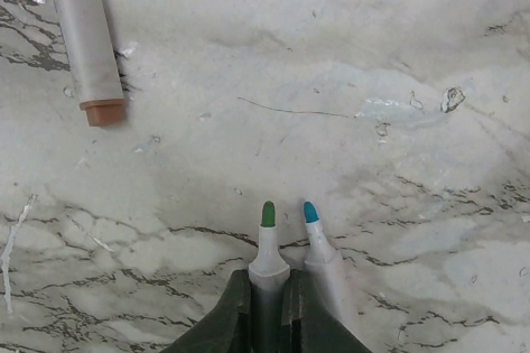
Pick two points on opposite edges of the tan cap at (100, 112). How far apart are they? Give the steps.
Physical span: about 1.1 cm
Edges: (87, 114), (125, 111)
Apparent span = sqrt((125 - 87)^2 + (114 - 111)^2) = 38 px
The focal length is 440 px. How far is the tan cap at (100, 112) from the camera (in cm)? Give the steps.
Distance from the camera = focal length * physical span / apparent span = 440 * 1.1 / 38 = 12.7 cm
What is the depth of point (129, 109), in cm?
13.7
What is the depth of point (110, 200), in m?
0.143
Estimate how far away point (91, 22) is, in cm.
12.5
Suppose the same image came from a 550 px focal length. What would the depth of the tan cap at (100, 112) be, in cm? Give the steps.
Distance from the camera = focal length * physical span / apparent span = 550 * 1.1 / 38 = 15.9 cm
